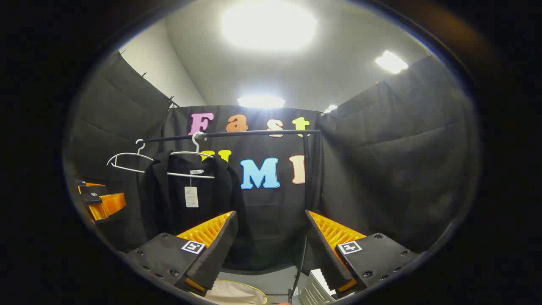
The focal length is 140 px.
distant one of the surface at column 290, row 86, the jacket at pixel column 186, row 195:
surface at column 290, row 86
camera depth of the surface at column 215, row 201 (m):
0.49
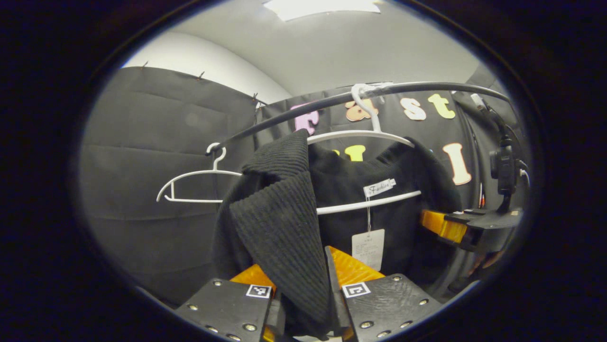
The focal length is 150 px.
distant one of the dark rail at pixel column 332, row 100, the small white label at pixel column 379, row 188:
dark rail
camera depth of the surface at column 266, row 141 (m):
1.16
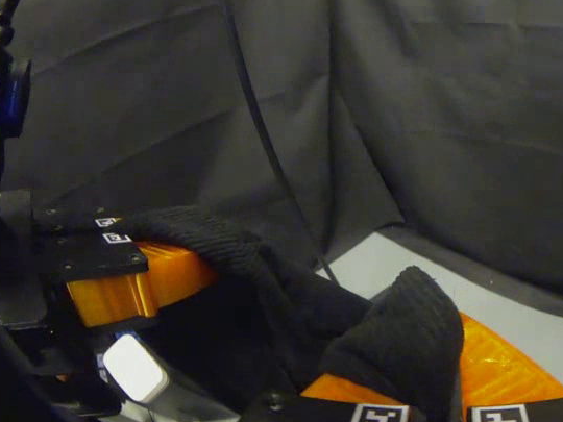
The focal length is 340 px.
distant one of the garment at pixel column 268, row 289, the surface at column 484, row 118:
surface at column 484, row 118
camera depth of the surface at column 278, row 352 (m):
0.17
